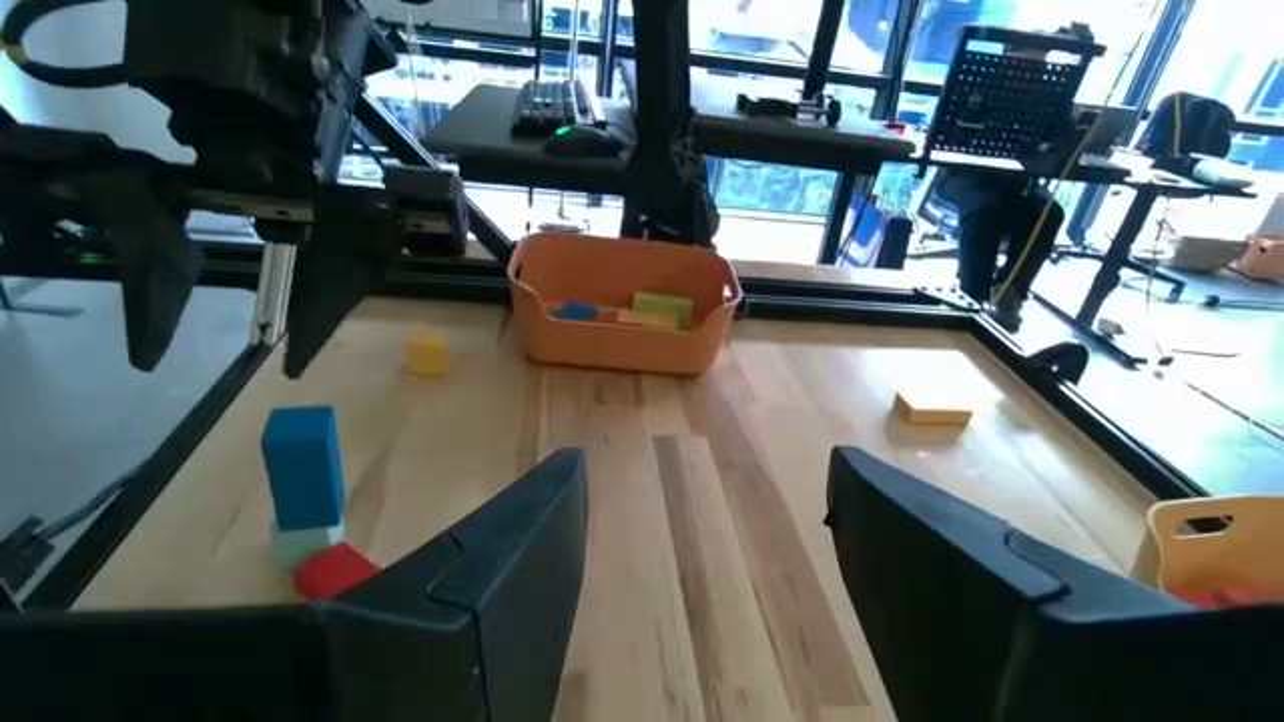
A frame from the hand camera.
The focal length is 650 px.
Q1. how long the blue rectangular wooden block located at [301, 432] in real life
A1. 6.6 cm.

Q2. What's the depth of the blue rectangular wooden block located at [301, 432] in this frame?
A2. 32.6 cm.

Q3. Depth of the red block located at [336, 568] from the viewer?
A3. 34.8 cm.

